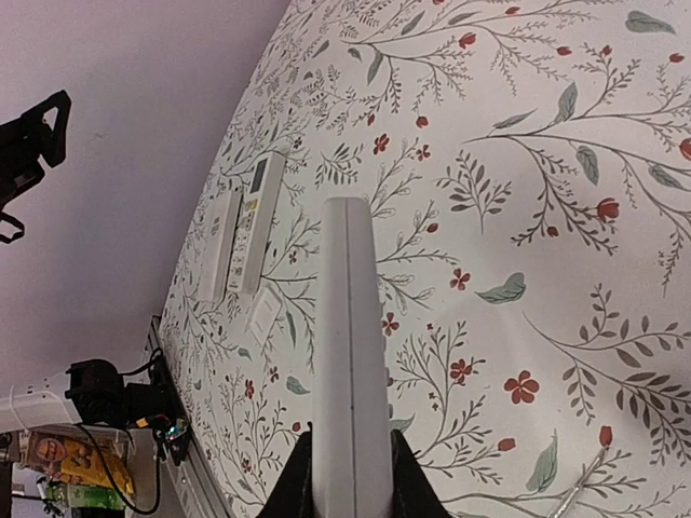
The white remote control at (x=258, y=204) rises 21 mm from the work surface.
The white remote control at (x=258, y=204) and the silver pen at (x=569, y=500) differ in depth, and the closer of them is the silver pen.
